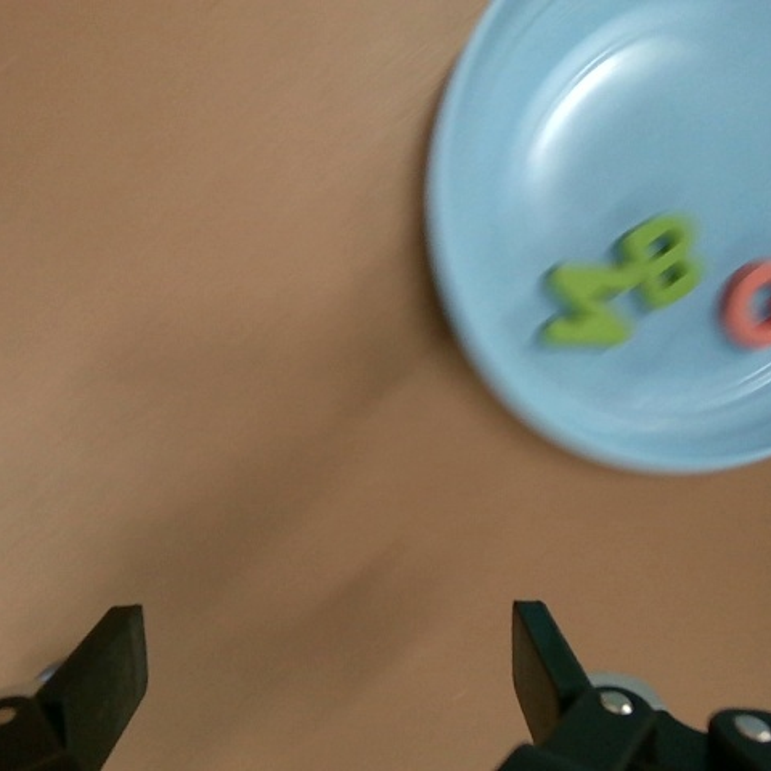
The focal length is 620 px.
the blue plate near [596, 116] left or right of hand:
right
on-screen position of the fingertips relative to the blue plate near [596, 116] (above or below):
below
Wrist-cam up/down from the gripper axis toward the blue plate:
up
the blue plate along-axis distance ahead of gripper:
7.4 cm
